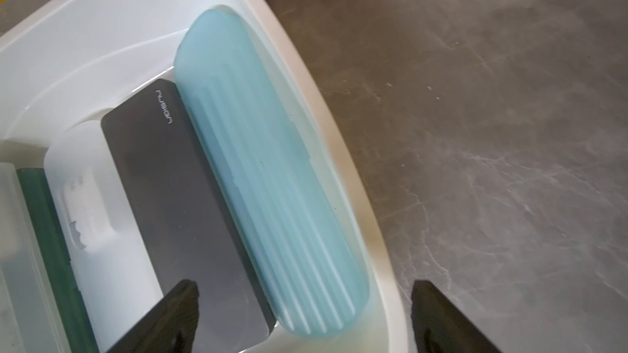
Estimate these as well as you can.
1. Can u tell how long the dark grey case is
About 201 mm.
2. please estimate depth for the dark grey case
Roughly 202 mm from the viewpoint.
